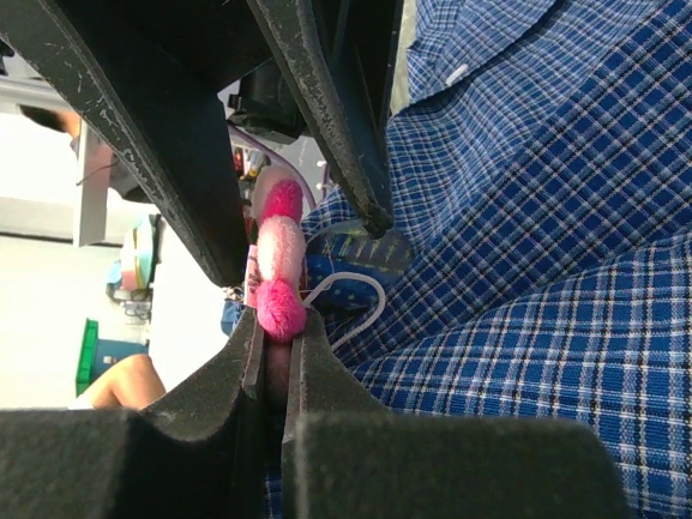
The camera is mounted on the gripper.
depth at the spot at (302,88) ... 11.0 centimeters.
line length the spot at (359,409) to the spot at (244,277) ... 6.8 centimeters.
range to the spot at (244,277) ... 14.0 centimeters.
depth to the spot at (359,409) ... 8.2 centimeters.
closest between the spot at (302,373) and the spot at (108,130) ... The spot at (302,373).
